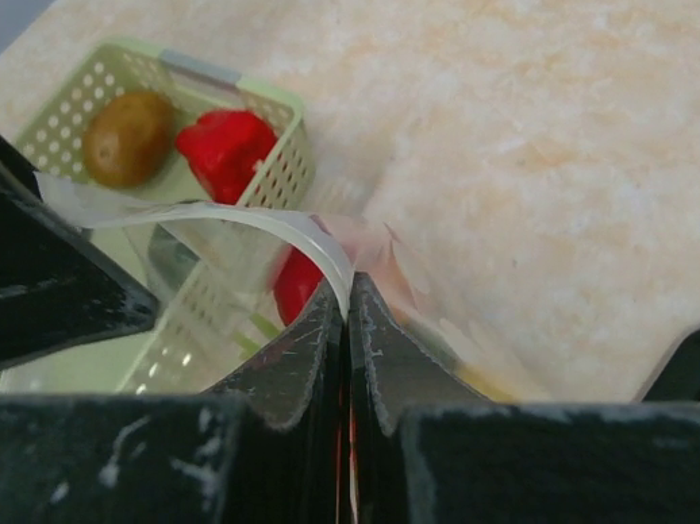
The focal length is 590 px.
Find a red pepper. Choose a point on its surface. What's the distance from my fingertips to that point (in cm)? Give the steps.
Where the fingertips would meet: pixel (348, 284), depth ≈ 14.9 cm
Red pepper: pixel (226, 142), depth ≈ 42.5 cm
Forward = object depth - fingertip depth = 42.5 - 14.9 = 27.6 cm
Right of the fingertips ≈ -9.6 cm
Down from the fingertips ≈ -6.5 cm
Straight-line distance = √(forward² + right² + down²) = √(27.6² + (-9.6)² + (-6.5)²) = 29.9 cm
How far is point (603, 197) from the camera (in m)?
0.432
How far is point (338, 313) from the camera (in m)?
0.114
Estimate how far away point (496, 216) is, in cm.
43.9
